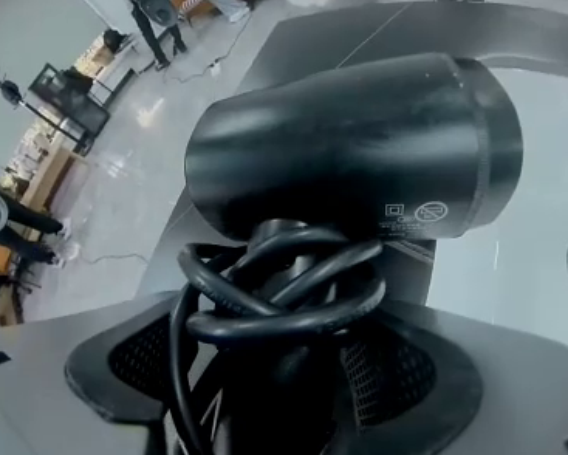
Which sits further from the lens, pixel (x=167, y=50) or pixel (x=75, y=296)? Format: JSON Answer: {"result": "pixel (x=167, y=50)"}
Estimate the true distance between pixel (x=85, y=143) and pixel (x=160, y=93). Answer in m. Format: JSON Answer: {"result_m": 1.39}
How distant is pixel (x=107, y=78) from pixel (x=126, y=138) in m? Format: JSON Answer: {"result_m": 1.67}
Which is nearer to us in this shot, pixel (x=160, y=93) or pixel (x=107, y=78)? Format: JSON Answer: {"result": "pixel (x=160, y=93)"}
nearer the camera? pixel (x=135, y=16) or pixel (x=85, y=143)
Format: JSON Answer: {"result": "pixel (x=135, y=16)"}
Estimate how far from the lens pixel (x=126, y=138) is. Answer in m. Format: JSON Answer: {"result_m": 1.89}
